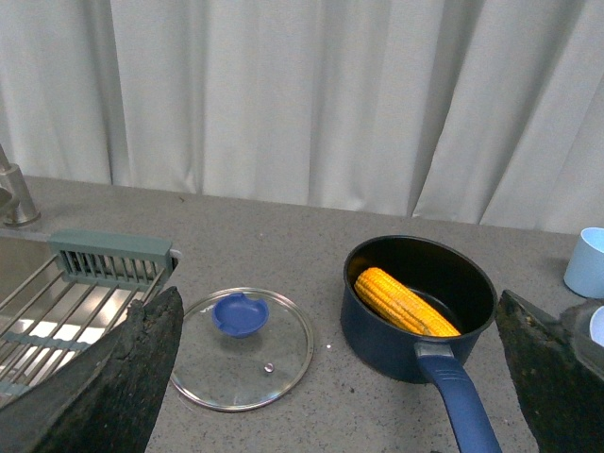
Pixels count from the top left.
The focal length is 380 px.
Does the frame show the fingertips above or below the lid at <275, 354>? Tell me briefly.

The fingertips appear above the lid at <275, 354> in the frame.

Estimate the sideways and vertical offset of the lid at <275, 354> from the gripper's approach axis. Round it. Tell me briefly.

Go 4cm to the left and 27cm down.

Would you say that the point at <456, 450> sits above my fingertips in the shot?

No.

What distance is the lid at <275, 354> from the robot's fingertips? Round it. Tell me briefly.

The lid at <275, 354> lies roughly 35cm from the fingertips.

